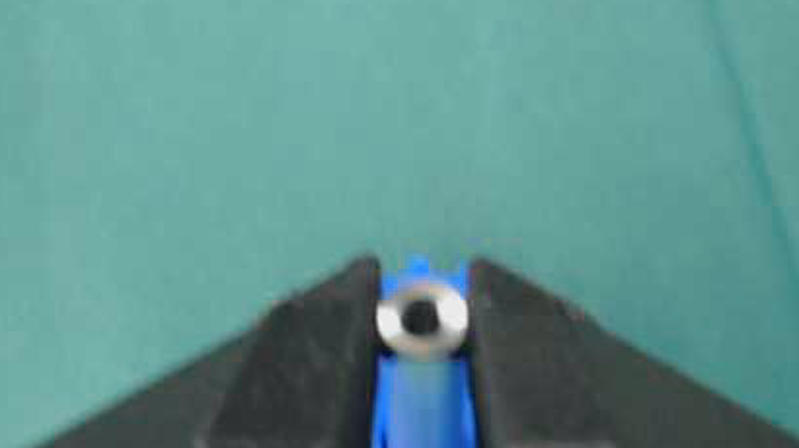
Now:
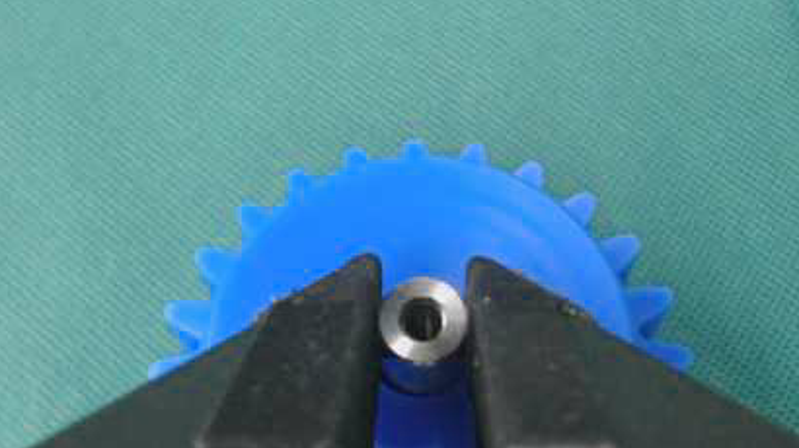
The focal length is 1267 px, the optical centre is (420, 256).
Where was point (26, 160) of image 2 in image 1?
[81, 269]
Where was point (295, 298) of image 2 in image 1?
on the gripper
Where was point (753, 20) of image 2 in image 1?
[716, 148]
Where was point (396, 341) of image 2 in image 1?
moved
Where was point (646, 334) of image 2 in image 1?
hidden
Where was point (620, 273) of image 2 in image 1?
hidden
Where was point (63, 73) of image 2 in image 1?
[113, 191]
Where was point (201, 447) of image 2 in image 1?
on the gripper
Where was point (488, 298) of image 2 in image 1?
on the gripper
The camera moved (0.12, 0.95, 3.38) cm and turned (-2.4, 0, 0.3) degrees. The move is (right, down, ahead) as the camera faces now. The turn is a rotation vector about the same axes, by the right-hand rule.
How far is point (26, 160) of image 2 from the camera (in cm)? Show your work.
Match in image 1: (81, 269)
Lens distortion: small
With the camera's turn undone = (81, 269) rotated by (2.4, 0, -0.3) degrees = (81, 218)
Shift in y = 218 - 160 = 58 px
Pixels from centre = 218 - 256 = -38 px
Depth = (focal length * move down - pixels from centre * move ahead) / shift = (1267 * 0.95 - (-38) * 3.38) / 58 = (1203.65 - (-128.44)) / 58 = 1332.09 / 58 = 23.0 cm
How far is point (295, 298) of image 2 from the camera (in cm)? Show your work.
Match in image 1: it moves with the camera, so can't triangulate
Depth: about 13.4 cm
